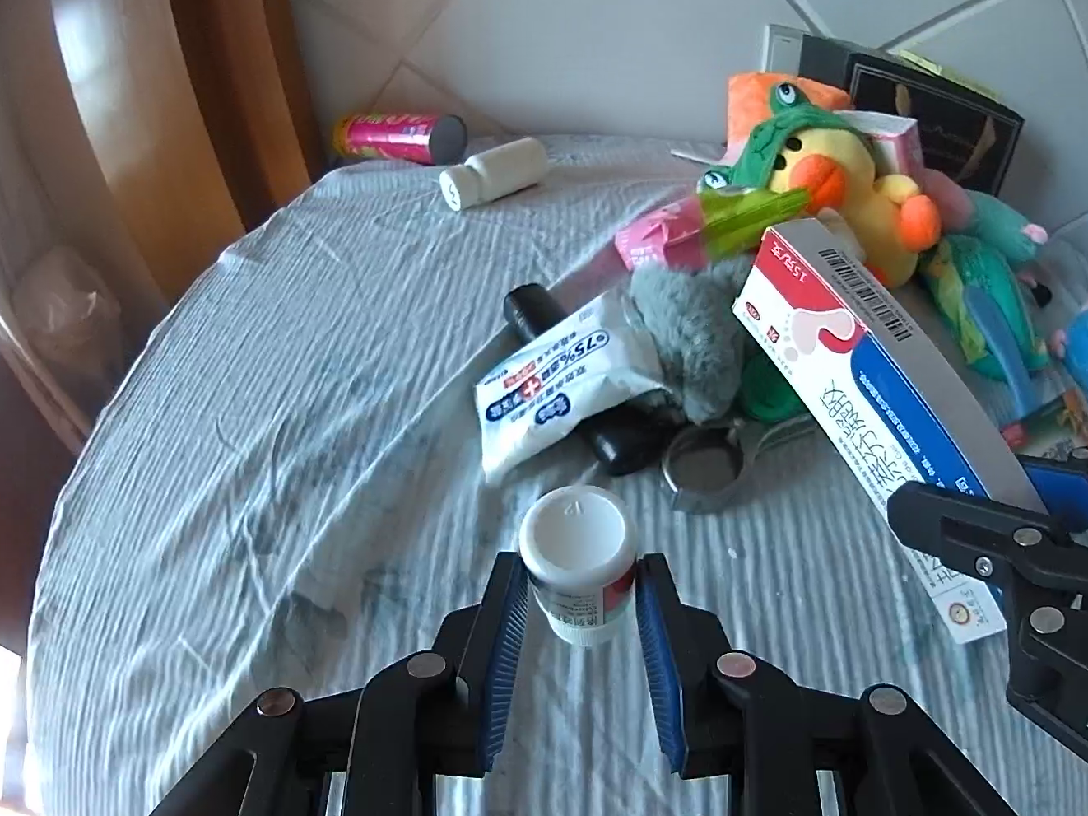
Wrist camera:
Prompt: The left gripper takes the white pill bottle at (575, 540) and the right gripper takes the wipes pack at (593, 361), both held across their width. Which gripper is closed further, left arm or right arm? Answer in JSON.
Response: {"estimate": "left arm"}

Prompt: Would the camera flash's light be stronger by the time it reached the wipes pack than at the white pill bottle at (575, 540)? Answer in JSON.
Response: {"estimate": "no"}

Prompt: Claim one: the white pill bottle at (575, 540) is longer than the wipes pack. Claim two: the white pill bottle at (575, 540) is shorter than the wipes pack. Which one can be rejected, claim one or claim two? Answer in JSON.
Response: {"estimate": "claim one"}

